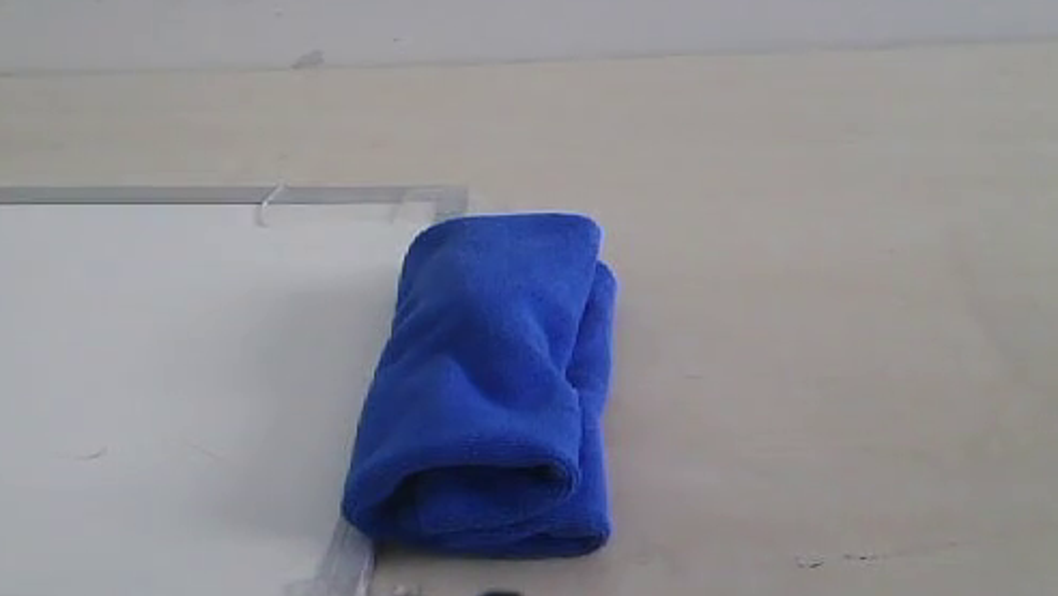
Q: Say the depth of the whiteboard near (67, 412). Reply in plain English.
A: Seen from the camera, the whiteboard near (67, 412) lies at a depth of 41.7 cm.
Q: Could a parallel gripper set to 6 cm close around the blue cloth near (478, 455)? True or false?
A: false
